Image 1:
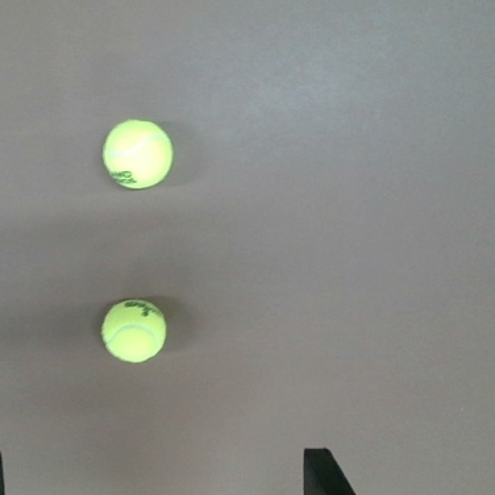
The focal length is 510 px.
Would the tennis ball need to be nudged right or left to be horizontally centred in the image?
Right
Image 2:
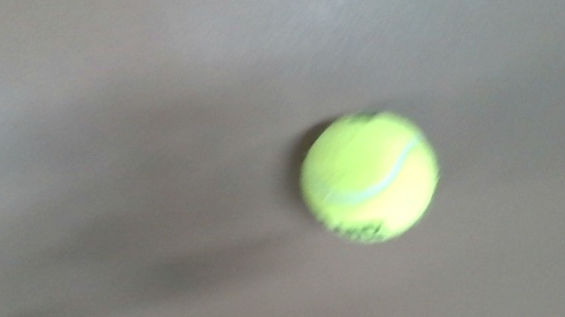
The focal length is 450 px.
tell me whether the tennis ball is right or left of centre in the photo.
Right
